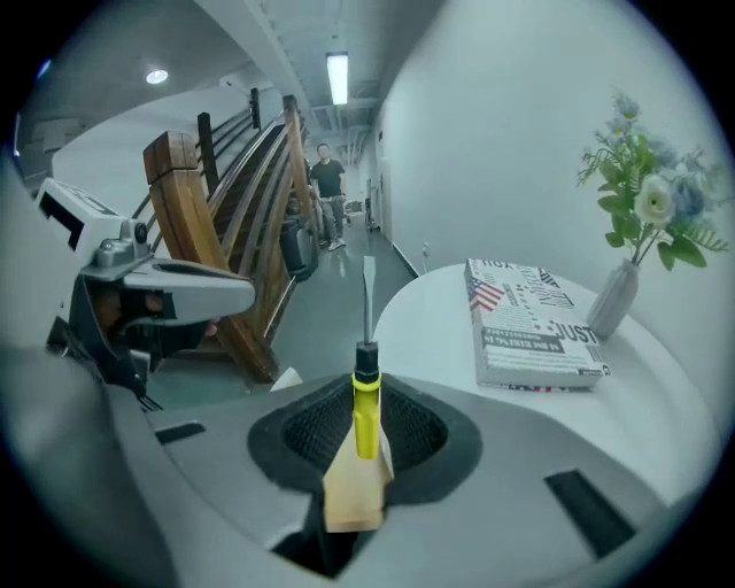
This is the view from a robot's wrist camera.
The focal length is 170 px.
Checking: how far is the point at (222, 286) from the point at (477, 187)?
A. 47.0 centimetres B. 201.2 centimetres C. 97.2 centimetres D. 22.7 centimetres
C
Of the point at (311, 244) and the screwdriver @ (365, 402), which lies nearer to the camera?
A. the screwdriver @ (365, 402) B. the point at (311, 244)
A
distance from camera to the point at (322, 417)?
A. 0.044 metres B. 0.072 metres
B
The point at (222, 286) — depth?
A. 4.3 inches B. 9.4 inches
A
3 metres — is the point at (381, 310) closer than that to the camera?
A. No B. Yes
B
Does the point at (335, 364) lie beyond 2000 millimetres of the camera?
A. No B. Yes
A
